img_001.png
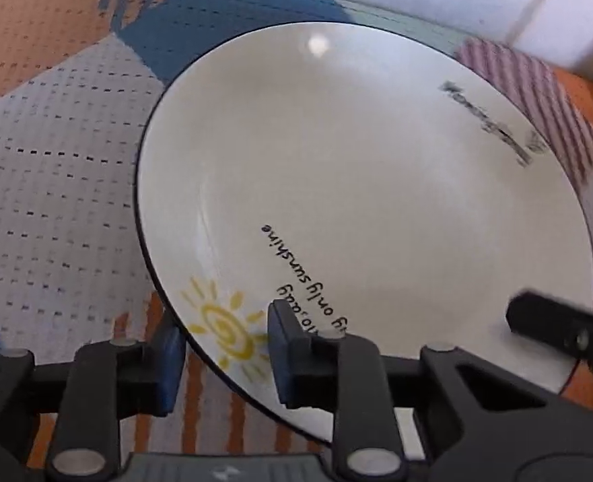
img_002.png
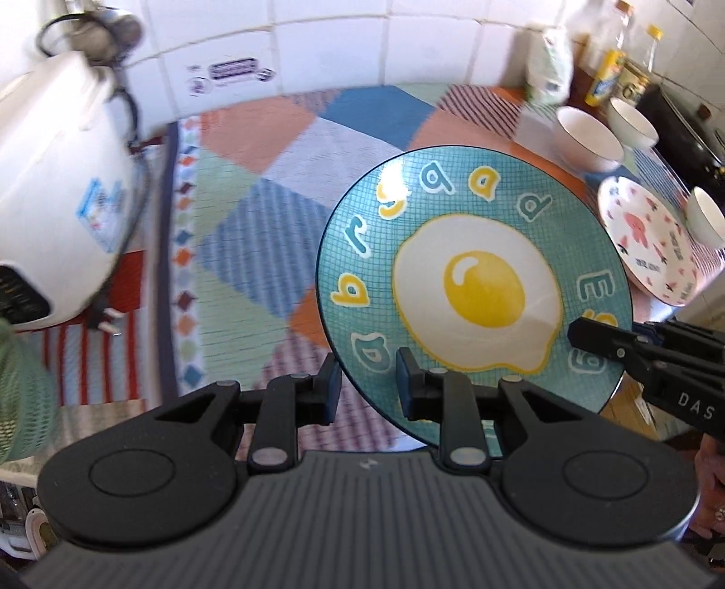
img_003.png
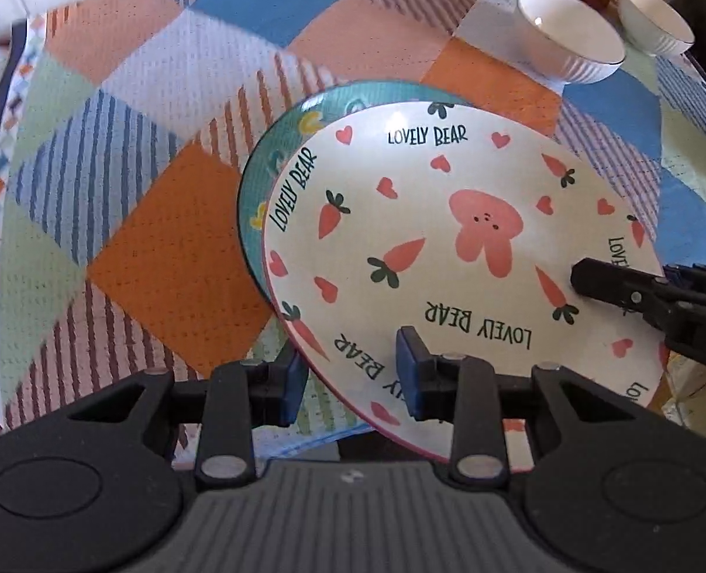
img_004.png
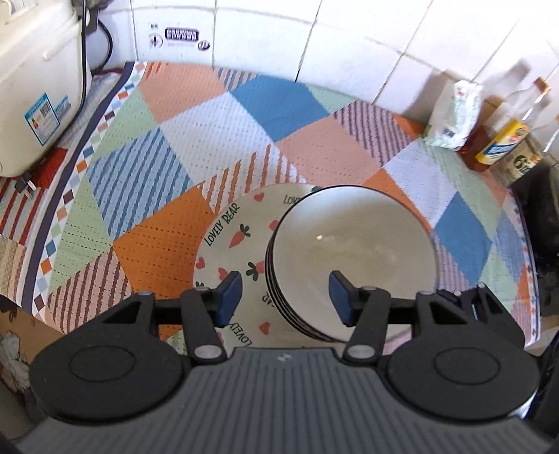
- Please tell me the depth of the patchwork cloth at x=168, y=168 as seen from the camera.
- 30.6 cm
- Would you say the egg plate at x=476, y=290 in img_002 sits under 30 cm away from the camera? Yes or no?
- yes
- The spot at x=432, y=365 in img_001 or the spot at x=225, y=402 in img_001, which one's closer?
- the spot at x=432, y=365 in img_001
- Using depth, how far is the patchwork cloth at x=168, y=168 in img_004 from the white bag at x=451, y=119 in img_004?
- 46.3 cm
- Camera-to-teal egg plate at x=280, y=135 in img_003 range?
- 26.4 cm
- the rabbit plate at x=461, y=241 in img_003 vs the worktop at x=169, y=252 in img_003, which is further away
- the worktop
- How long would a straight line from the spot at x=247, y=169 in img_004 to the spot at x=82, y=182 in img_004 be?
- 23.0 cm
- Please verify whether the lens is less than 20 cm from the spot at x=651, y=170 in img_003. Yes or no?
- no
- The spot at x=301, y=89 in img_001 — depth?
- 19.5 cm
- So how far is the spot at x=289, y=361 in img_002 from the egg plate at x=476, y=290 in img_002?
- 16.2 cm
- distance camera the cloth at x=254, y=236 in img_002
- 32.2 cm
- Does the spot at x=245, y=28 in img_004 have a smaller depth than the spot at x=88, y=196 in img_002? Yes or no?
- no
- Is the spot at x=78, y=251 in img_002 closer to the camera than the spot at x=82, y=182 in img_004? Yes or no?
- yes
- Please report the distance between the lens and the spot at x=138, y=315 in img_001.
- 18.9 cm
